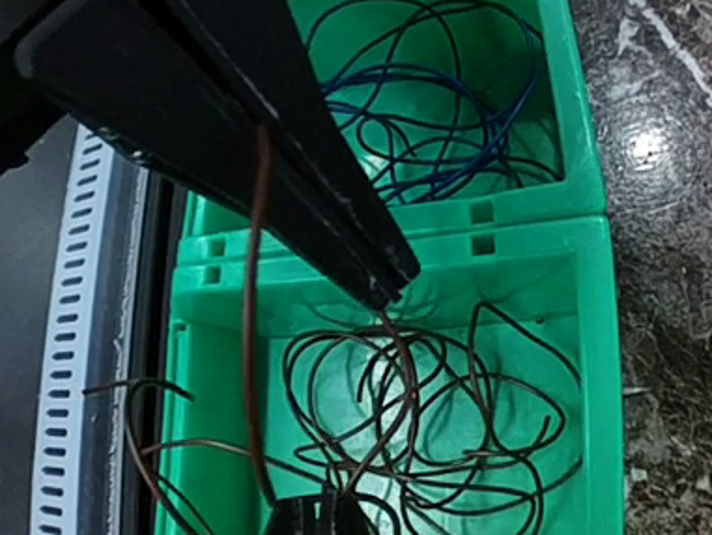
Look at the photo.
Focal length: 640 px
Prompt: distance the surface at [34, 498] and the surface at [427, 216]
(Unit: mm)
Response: Approx. 275 millimeters.

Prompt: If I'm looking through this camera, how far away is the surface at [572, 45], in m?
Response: Approx. 0.179 meters.

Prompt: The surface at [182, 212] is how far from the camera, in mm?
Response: Approx. 326 millimeters.

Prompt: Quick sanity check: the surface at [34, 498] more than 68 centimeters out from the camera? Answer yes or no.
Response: No.

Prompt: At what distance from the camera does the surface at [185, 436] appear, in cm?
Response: Approx. 23.6 centimeters.

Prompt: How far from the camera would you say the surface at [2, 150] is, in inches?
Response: Approx. 5.1 inches.

